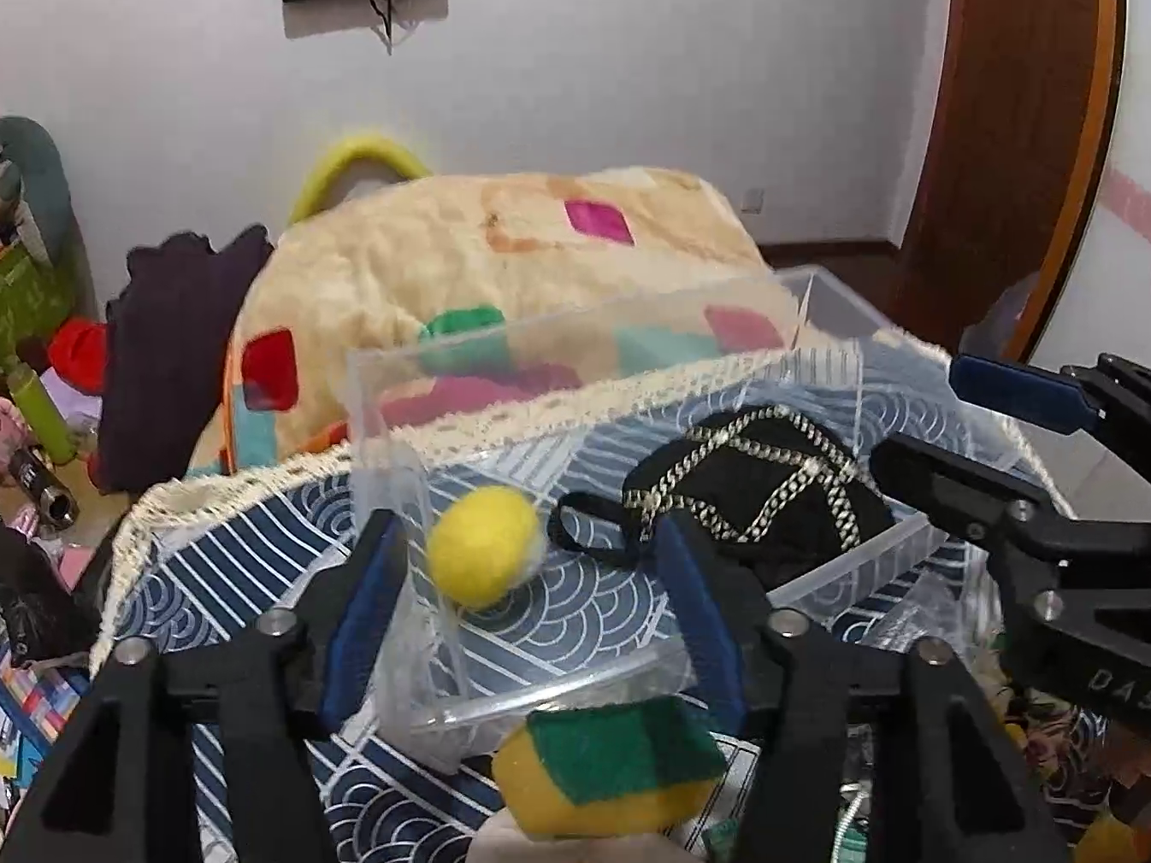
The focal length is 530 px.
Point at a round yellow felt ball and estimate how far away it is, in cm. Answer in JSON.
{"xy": [485, 546], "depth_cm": 18.5}
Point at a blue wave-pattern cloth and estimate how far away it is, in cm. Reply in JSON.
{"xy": [380, 801], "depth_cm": 14.1}
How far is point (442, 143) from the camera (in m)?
1.29
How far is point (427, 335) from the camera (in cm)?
53.6
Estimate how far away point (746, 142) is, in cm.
150.2
